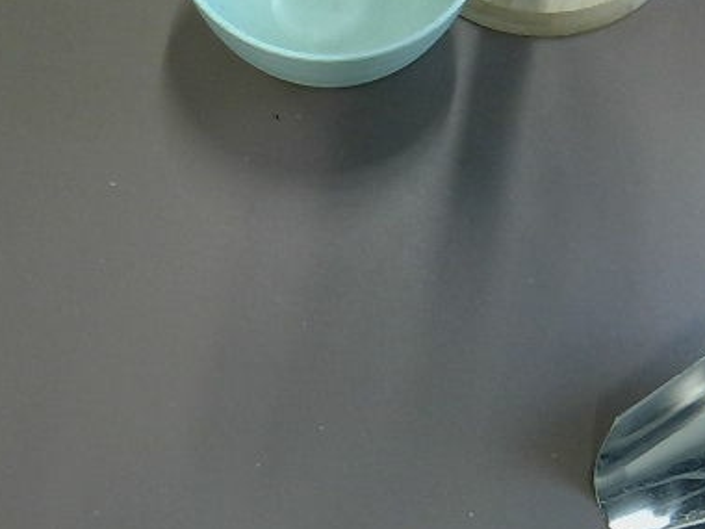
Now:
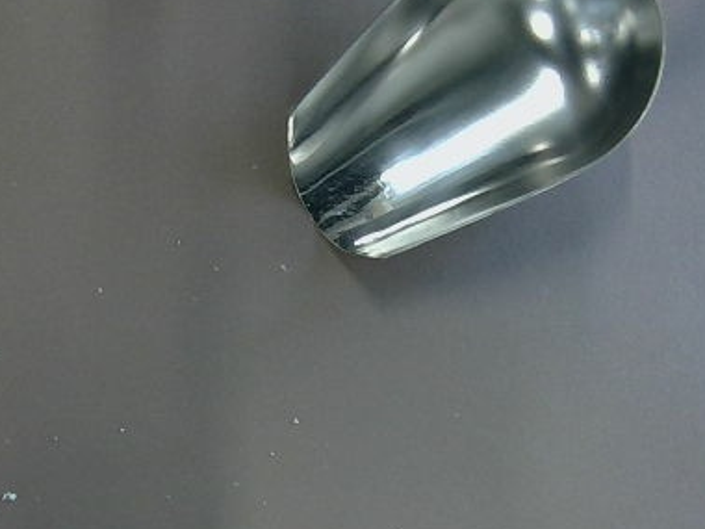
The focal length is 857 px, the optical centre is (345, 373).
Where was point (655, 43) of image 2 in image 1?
out of view
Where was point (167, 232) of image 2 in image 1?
[460, 505]
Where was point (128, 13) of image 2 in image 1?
[455, 295]
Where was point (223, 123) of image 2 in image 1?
[528, 411]
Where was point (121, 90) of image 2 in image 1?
[437, 362]
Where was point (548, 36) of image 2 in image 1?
out of view
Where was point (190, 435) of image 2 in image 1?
out of view
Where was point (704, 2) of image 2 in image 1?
out of view
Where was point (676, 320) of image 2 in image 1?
out of view
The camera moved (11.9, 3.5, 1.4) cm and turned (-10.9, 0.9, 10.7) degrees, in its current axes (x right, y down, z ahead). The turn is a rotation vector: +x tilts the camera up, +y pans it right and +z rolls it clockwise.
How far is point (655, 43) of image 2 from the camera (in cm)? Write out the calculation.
Same point in image 1: out of view, so can't triangulate
Depth: about 31.2 cm
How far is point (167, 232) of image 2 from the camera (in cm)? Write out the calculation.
Same point in image 1: (460, 505)
Lens distortion: small
With the camera's turn undone = (460, 505) rotated by (10.9, -0.9, -10.7) degrees = (453, 320)
Shift in x = 453 - 167 = 286 px
Pixels from centre = 453 - 345 = 108 px
Depth = (focal length * move right - pixels from centre * move ahead) / shift = (857 * 11.9 - 108 * 1.4) / 286 = (10198.3 - 151.2) / 286 = 10047.1 / 286 = 35.1 cm
